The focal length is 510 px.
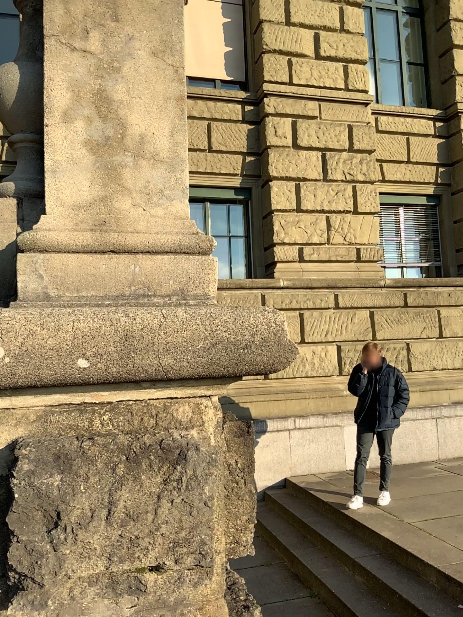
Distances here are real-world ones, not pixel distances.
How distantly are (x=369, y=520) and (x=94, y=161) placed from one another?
4.76 meters

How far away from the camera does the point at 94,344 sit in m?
0.94

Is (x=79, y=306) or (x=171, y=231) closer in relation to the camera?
(x=79, y=306)

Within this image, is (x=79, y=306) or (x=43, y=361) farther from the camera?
(x=79, y=306)

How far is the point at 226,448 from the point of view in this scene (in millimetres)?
1154

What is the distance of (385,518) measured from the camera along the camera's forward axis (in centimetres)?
492

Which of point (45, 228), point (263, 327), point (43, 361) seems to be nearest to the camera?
point (43, 361)

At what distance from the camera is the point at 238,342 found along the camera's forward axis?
1.00m

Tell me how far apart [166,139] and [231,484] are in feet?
2.64

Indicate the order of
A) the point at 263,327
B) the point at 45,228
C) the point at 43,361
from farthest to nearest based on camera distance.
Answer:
the point at 45,228
the point at 263,327
the point at 43,361

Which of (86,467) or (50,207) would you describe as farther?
(50,207)

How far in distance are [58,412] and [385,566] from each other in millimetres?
4088

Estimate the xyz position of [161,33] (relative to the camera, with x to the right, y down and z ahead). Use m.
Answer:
(-0.16, -0.64, 1.23)

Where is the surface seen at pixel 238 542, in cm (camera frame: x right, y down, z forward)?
(2, 55, 117)

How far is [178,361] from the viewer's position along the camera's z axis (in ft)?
3.25

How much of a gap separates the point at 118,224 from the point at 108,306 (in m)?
0.21

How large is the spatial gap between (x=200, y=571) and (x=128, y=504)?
22 cm

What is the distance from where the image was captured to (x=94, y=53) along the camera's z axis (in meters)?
1.18

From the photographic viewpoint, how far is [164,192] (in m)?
1.20

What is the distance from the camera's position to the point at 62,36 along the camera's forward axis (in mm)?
1171

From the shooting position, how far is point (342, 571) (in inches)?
179

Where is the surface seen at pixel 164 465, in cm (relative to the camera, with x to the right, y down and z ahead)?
(-13, 32, 100)

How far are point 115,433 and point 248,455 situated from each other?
0.32 m
